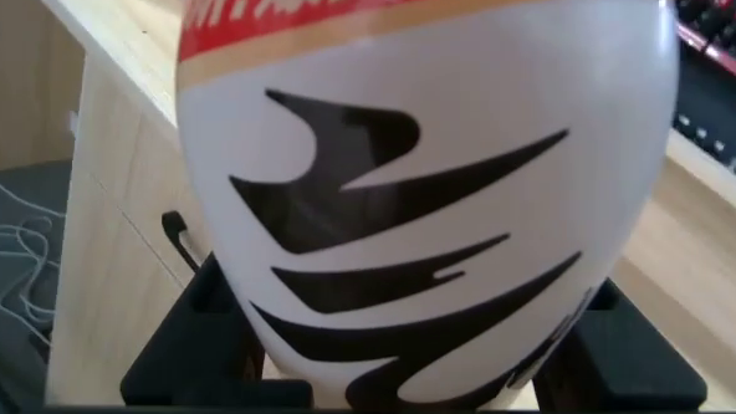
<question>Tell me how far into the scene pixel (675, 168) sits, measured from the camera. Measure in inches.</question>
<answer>Roughly 22.1in.</answer>
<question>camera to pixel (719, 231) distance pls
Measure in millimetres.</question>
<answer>561mm.</answer>
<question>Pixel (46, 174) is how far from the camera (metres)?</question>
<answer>The depth is 1.292m.</answer>
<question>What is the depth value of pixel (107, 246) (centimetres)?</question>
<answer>About 49.1cm.</answer>
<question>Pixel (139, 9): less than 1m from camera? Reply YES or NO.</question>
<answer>YES</answer>
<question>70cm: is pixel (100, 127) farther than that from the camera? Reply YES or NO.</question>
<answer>NO</answer>
